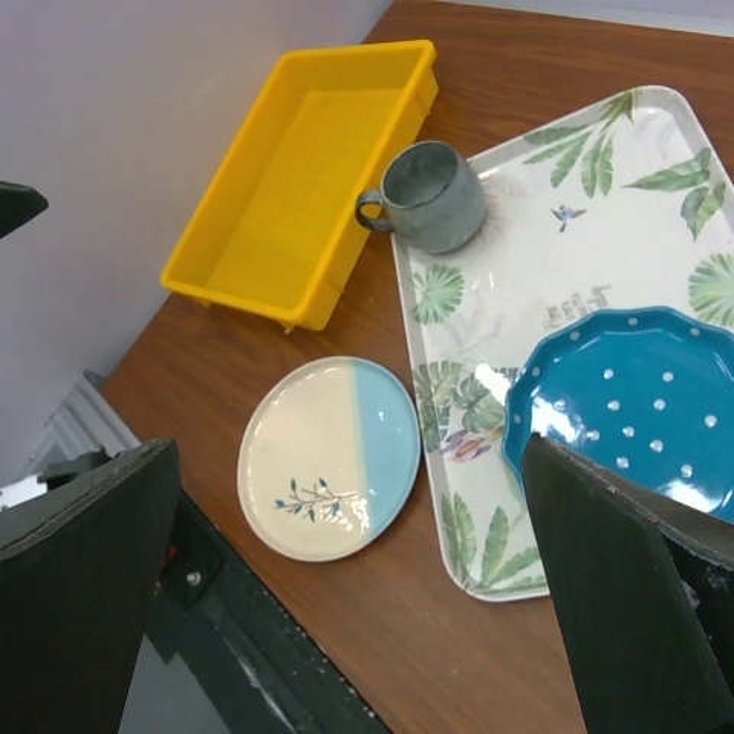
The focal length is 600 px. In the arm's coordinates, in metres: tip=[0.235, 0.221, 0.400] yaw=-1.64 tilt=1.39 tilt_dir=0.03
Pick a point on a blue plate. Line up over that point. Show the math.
Blue plate: pixel (650, 390)
Going straight down, the gripper lands at: (591, 612)
Error right in the image ≈ 0.076 m
Error up in the image ≈ 0.159 m
Image right, in the arm's axes = (cos(yaw), sin(yaw)) = (cos(-1.64), sin(-1.64)) = (-0.069, -0.998)
Image up, in the arm's axes = (-sin(yaw), cos(yaw)) = (0.998, -0.069)
Move = error right × image right + error up × image up = 0.076 × (-0.069, -0.998) + 0.159 × (0.998, -0.069) = (0.153, -0.087) m
New position = tip + move = (0.235, 0.221) + (0.153, -0.087) = (0.388, 0.134) m
Length of the move = √(0.153² + (-0.087)²) = 0.176 m
Already lined up (within 0.02 m)? 0.176 ≥ 0.02, so no
